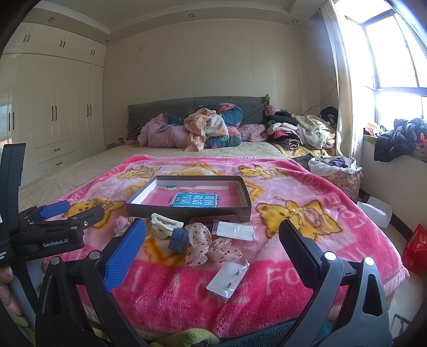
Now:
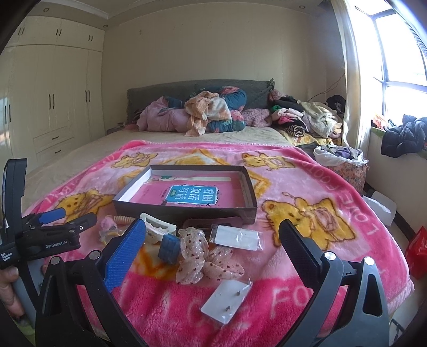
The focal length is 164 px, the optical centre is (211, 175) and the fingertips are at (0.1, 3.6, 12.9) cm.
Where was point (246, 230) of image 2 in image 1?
[242, 225]
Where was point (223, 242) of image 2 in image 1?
[223, 234]
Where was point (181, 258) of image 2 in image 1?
[189, 245]
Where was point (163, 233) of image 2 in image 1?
[173, 228]
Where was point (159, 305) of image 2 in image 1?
[170, 285]
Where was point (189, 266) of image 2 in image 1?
[196, 251]
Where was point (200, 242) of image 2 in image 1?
[204, 233]
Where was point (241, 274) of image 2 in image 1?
[239, 256]
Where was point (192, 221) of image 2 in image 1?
[197, 219]
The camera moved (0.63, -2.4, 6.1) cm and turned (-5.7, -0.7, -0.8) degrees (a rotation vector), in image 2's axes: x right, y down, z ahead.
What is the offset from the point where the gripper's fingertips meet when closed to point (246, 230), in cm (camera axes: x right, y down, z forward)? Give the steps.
Match in image 1: (242, 225)
Lens distortion: small
With the camera's turn undone = (242, 225) rotated by (5.7, 0.7, 0.8) degrees = (243, 208)
Parallax in y = 208 - 230 = -22 px
Pixels from centre = 208 - 175 = 33 px
Depth = (focal length × move down - pixels from centre × move ahead) / parallax = (164 × (-2.4) - 33 × 6.1) / (-22) = (-393.6 - 201.3) / (-22) = -594.9 / (-22) = 27.0 cm
Right of the camera ≈ 6.0 cm
Down from the camera ≈ 9.7 cm
From the fingertips = (right, down, depth) - fingertips = (6.0, 9.7, 27.0) - (0.1, 3.6, 12.9) = (5.9, 6.1, 14.1) cm
Between the fingers? no
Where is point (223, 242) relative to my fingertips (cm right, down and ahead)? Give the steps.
Match in image 1: (223, 234)
Lens distortion: small
With the camera's turn undone = (223, 234) rotated by (5.7, 0.7, 0.8) degrees = (224, 216)
Parallax in y = 216 - 242 = -26 px
Pixels from centre = 216 - 175 = 41 px
Depth = (focal length × move down - pixels from centre × move ahead) / parallax = (164 × (-2.4) - 41 × 6.1) / (-26) = (-393.6 - 250.1) / (-26) = -643.7 / (-26) = 24.8 cm
Right of the camera ≈ 1.9 cm
Down from the camera ≈ 10.8 cm
From the fingertips = (right, down, depth) - fingertips = (1.9, 10.8, 24.8) - (0.1, 3.6, 12.9) = (1.8, 7.2, 11.9) cm
Between the fingers? no
